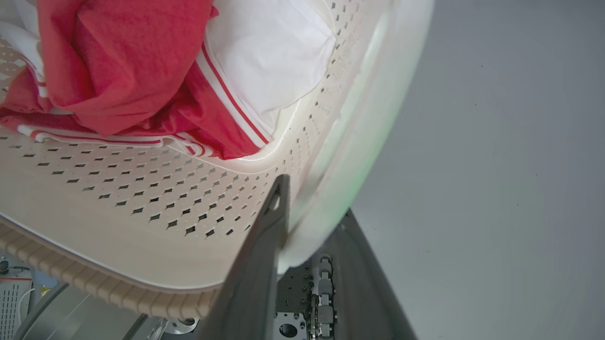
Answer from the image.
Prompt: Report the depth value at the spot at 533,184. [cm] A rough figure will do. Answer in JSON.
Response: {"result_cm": 41}

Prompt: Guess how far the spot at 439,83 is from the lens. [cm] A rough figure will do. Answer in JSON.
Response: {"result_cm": 39}

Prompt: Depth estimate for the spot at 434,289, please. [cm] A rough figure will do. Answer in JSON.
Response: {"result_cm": 47}

